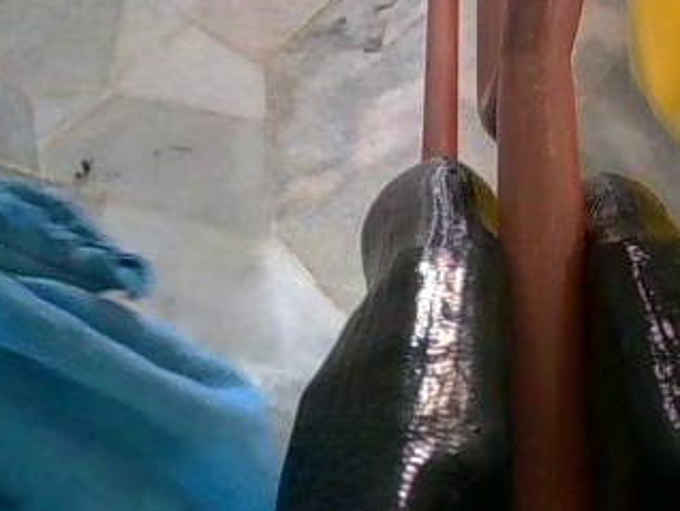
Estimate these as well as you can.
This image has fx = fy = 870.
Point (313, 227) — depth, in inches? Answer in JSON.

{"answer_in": 32.8}

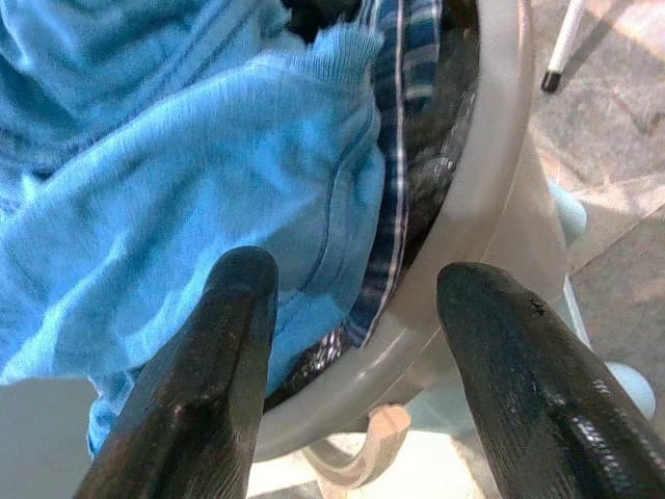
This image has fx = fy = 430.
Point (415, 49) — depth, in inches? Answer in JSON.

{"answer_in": 5.8}

